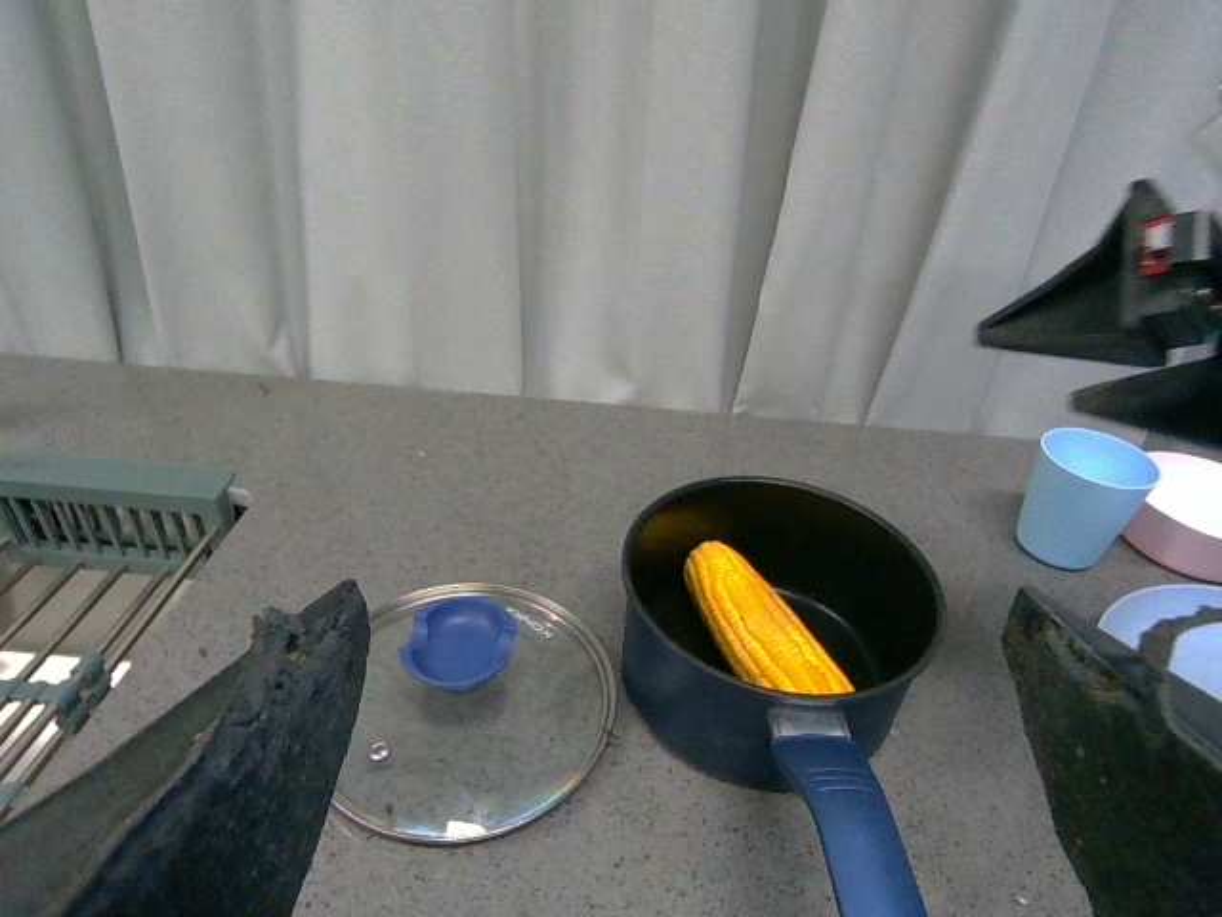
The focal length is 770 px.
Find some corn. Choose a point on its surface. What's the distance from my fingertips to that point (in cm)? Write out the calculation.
Where the fingertips would meet: at (687, 609), depth ≈ 10.2 cm
Corn: at (766, 644), depth ≈ 39.0 cm
Ahead = object depth - fingertip depth = 39.0 - 10.2 = 28.8 cm
Right of the fingertips ≈ 7.0 cm
Down from the fingertips ≈ 7.0 cm
Distance = √(ahead² + right² + down²) = √(28.8² + 7.0² + 7.0²) = 30.5 cm
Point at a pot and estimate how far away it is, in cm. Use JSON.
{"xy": [860, 583], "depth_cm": 46.6}
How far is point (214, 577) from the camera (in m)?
0.501
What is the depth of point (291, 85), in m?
0.589
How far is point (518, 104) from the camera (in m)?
0.585
